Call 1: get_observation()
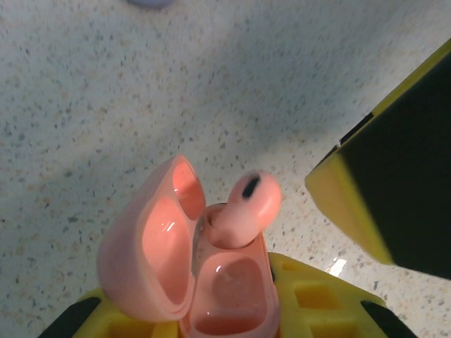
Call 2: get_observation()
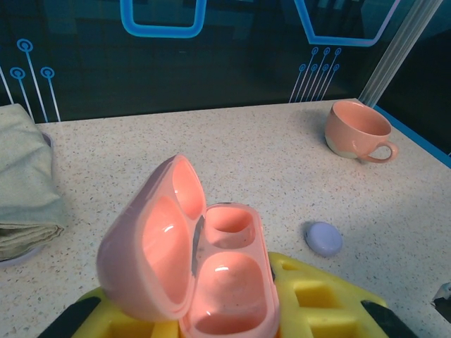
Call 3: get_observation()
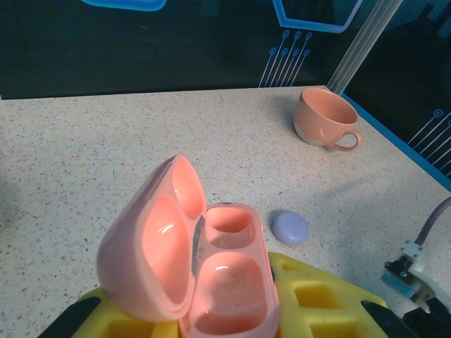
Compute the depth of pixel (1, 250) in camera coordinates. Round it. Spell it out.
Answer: Twenty-seven centimetres
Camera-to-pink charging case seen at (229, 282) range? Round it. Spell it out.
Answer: Seven centimetres
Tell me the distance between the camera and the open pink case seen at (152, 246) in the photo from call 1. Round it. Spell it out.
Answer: Six centimetres
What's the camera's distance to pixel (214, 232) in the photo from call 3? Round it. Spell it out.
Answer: Nine centimetres
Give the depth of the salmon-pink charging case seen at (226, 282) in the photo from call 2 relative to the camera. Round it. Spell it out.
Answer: Seven centimetres
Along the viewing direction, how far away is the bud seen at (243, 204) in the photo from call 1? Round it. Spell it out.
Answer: Seven centimetres
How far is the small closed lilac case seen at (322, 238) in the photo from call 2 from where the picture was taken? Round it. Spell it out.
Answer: Thirty-six centimetres
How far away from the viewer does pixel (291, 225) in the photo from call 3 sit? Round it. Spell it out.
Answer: Thirty-six centimetres
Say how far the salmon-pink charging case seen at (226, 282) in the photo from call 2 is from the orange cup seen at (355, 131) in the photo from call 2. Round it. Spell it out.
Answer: Forty-eight centimetres
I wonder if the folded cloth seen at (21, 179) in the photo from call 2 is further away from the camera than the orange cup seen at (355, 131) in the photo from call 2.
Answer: Nope
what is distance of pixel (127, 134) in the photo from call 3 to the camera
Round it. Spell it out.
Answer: Forty-two centimetres
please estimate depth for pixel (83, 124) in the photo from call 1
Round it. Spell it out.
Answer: Seventeen centimetres
